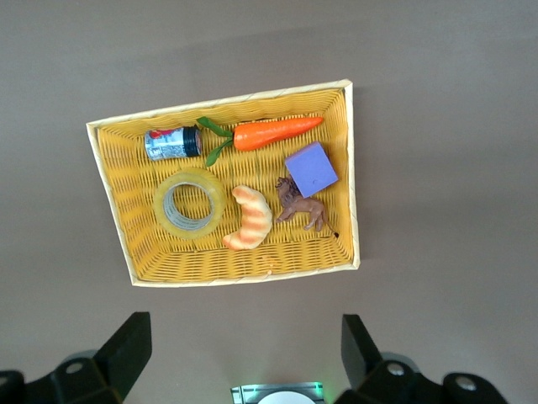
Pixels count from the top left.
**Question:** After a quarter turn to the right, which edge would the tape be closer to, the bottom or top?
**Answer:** top

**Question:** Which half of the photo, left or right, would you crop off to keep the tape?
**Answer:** right

